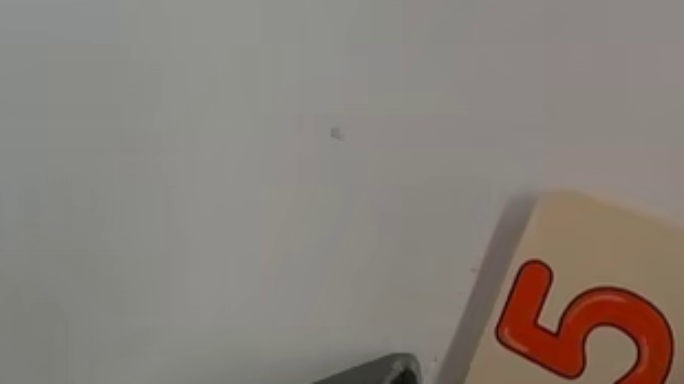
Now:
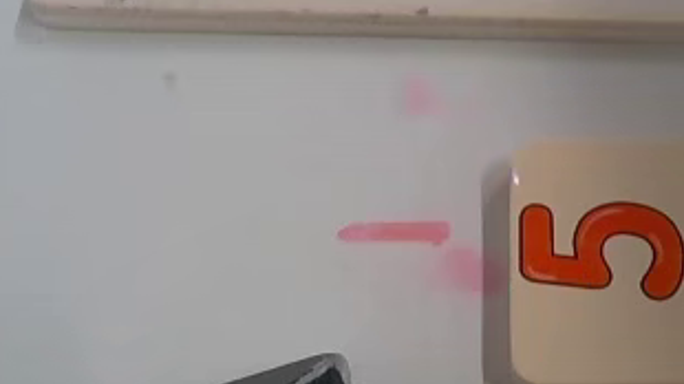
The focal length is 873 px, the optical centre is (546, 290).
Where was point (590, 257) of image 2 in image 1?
moved
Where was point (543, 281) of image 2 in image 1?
moved
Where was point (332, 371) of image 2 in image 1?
on the gripper
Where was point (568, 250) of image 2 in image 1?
moved
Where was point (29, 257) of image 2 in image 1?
out of view
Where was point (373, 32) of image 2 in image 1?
out of view
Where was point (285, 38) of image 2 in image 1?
out of view
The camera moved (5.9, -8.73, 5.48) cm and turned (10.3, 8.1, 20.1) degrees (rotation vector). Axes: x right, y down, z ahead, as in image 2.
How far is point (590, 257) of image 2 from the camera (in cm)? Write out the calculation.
Match in image 1: it moved, so can't triangulate
Estimated depth ≈ 11.2 cm
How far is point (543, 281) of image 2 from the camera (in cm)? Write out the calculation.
Match in image 1: it moved, so can't triangulate
Estimated depth ≈ 11.0 cm
